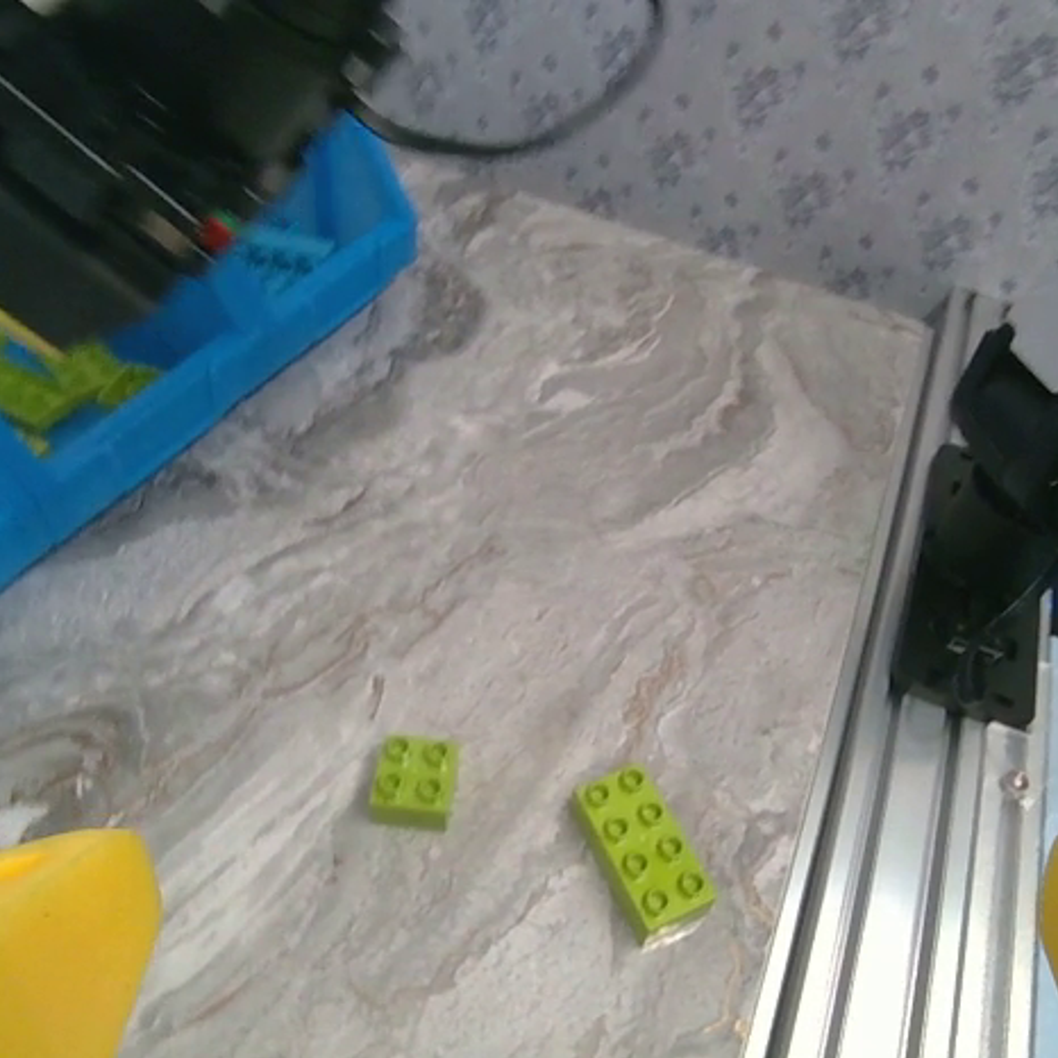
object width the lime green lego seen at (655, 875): 0.034 metres
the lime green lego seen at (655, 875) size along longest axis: 0.064 metres
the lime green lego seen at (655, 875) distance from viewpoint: 0.347 metres
